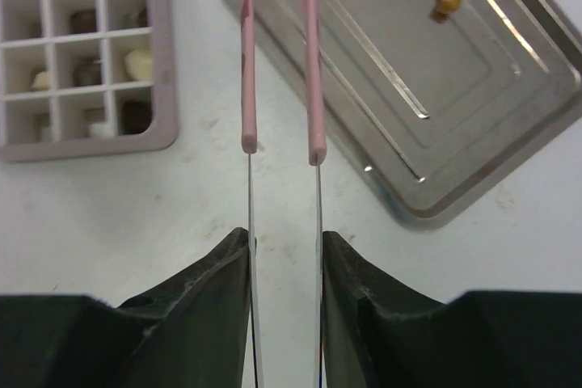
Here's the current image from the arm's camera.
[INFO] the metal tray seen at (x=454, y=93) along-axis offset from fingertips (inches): 8.6
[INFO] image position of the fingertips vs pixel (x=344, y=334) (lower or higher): higher
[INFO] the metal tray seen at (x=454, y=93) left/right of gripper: right
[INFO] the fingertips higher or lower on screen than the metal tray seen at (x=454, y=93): lower
